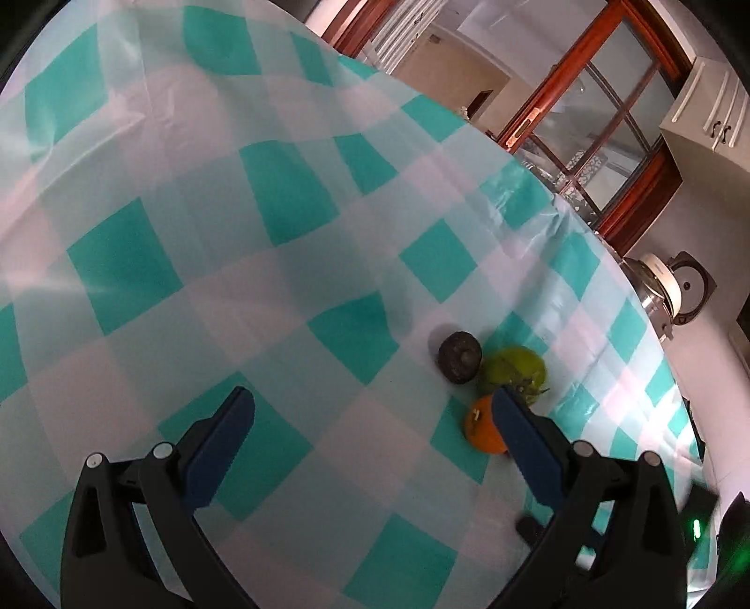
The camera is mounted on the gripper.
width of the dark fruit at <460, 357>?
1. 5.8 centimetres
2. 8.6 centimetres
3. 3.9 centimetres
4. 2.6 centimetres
3
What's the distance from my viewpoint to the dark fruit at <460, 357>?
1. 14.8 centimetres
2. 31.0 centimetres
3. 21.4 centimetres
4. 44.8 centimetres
3
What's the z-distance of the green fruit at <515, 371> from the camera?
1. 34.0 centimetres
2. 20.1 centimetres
2
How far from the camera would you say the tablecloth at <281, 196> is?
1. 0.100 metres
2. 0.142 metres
2
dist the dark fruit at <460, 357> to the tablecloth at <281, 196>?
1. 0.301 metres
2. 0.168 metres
2
